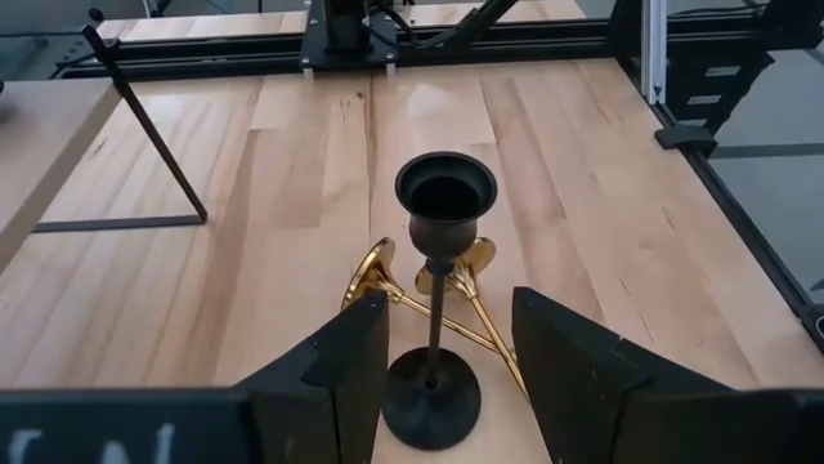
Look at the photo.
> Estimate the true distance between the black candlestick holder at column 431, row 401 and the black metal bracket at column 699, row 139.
39.5 cm
